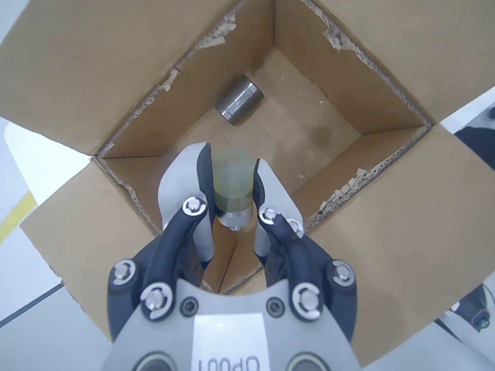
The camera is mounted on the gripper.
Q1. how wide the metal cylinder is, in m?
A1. 0.069

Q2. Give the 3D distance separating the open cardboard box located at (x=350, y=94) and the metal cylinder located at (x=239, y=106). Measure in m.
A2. 0.158

